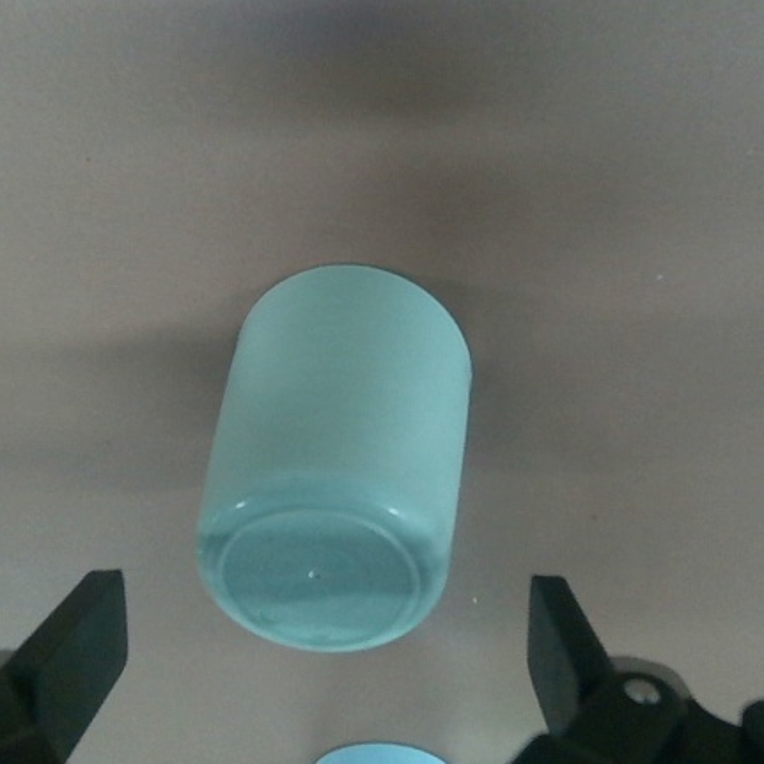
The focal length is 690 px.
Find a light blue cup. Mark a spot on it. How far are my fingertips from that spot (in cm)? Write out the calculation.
Where the fingertips would meet: pixel (335, 591), depth ≈ 16.4 cm
Light blue cup: pixel (330, 498), depth ≈ 13.6 cm
Ahead = object depth − fingertip depth = 13.6 − 16.4 = -2.8 cm
Right of the fingertips ≈ 0.1 cm
Down from the fingertips ≈ -2.8 cm
Total distance = √(ahead² + right² + down²) = √((-2.8)² + 0.1² + (-2.8)²) = 4.0 cm
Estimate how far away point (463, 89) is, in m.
0.176
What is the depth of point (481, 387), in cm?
22.1
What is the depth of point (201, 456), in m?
0.242
